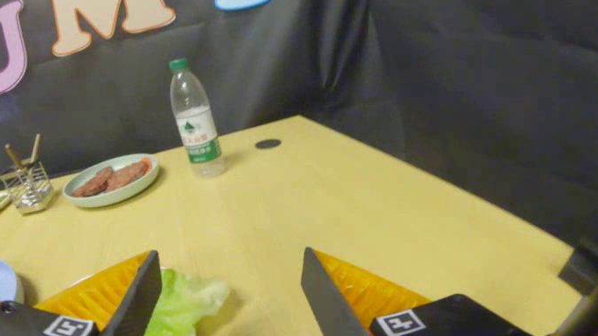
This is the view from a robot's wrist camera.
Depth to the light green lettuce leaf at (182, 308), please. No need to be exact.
The camera is 19 cm from the light green lettuce leaf at (182, 308).
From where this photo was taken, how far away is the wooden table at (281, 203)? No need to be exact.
About 39 cm.
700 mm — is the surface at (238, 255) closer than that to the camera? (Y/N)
Y
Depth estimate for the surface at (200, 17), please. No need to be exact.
About 68 cm.
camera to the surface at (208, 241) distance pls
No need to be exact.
It's roughly 32 cm from the lens.
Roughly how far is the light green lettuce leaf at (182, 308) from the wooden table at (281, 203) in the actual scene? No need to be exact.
About 22 cm apart.
